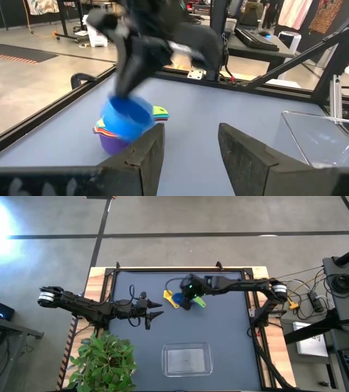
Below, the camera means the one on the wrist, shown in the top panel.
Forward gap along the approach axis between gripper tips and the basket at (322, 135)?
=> 243 mm
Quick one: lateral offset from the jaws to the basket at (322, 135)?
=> right: 316 mm
